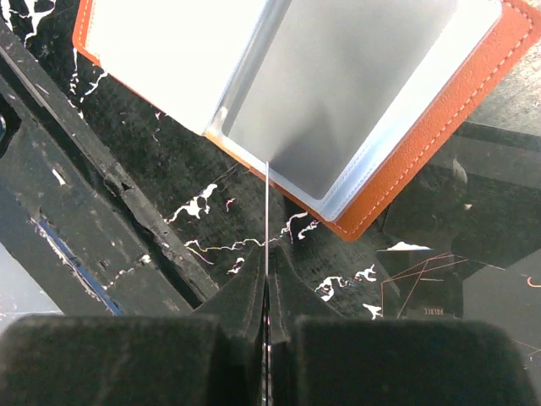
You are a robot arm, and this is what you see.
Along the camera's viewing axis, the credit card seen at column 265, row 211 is 7 inches out.
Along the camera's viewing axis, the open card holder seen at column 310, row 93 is 6 inches out.
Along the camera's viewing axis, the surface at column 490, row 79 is 5 inches out.
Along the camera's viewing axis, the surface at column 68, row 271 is 10 inches out.
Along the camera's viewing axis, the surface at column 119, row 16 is 6 inches out.
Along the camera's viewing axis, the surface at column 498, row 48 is 5 inches out.
